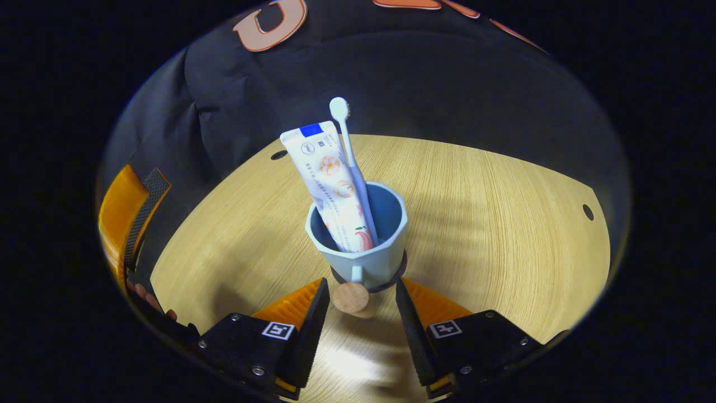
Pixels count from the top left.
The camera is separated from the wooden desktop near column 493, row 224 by 7.7 inches.
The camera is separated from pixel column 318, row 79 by 12.1 inches.
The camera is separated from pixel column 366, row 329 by 5.7 inches.
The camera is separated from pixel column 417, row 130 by 14.2 inches.
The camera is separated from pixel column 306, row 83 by 12.7 inches.
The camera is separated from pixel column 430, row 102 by 11.1 inches.
